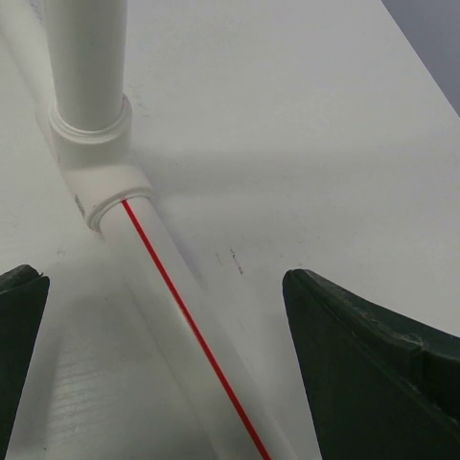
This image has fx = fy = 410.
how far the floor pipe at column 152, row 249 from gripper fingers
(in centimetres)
2.5
